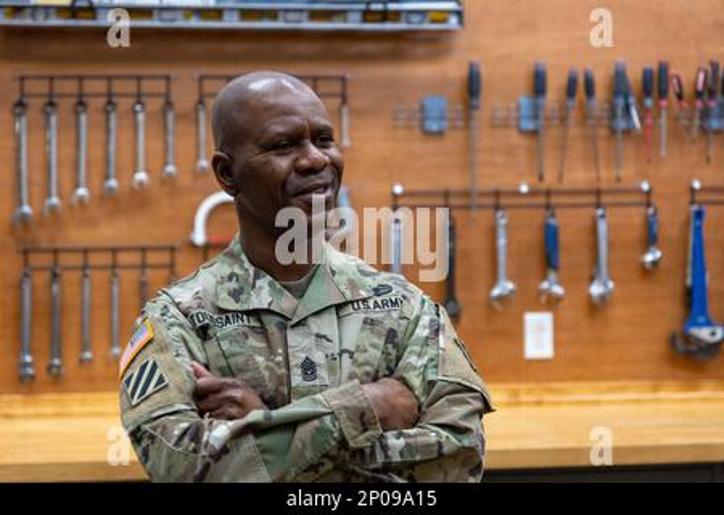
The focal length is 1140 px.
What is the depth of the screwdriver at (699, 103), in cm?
381.2
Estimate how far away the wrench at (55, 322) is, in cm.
360.7
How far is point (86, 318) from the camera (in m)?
3.627
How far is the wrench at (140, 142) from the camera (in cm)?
364.5
